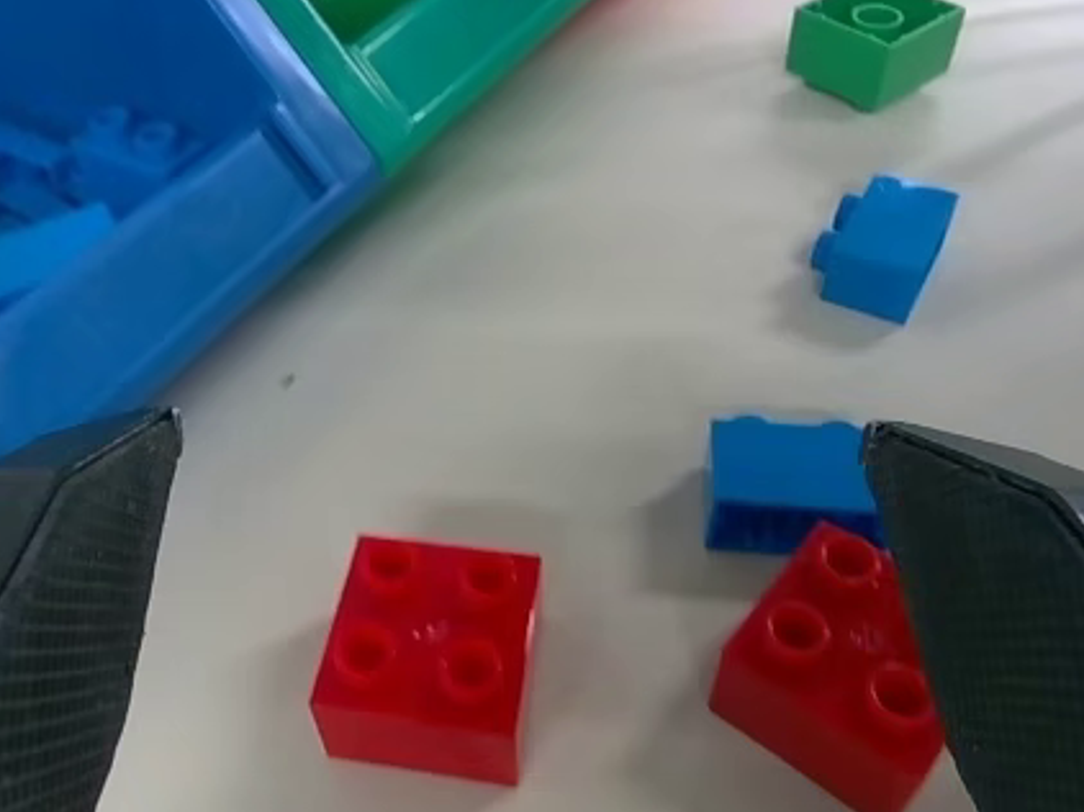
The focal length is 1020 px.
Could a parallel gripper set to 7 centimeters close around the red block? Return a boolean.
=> True
